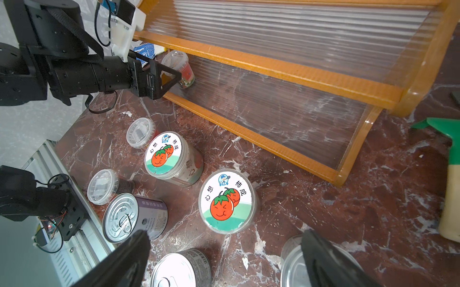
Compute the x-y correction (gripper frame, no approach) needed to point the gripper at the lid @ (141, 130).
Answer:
Left 19 centimetres, then down 5 centimetres.
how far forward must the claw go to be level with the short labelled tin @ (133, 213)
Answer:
13 centimetres.
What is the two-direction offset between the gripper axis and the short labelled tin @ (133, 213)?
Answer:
Left 16 centimetres, then down 13 centimetres.
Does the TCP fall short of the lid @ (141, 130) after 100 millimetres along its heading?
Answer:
Yes.
